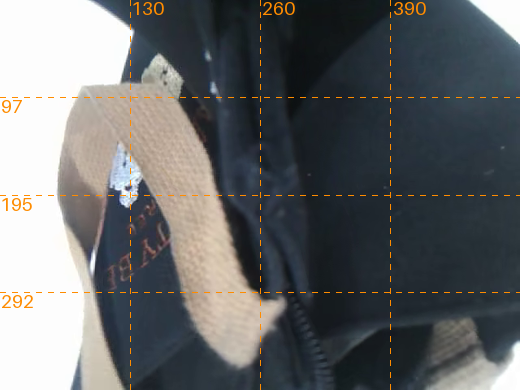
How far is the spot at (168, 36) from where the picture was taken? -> 7.2 cm
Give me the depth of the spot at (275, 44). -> 8.0 cm
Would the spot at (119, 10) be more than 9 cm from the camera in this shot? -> No
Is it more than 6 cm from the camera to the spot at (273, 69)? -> Yes
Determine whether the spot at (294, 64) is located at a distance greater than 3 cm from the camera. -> Yes
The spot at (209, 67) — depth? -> 8.3 cm
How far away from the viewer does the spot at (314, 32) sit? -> 7.0 cm
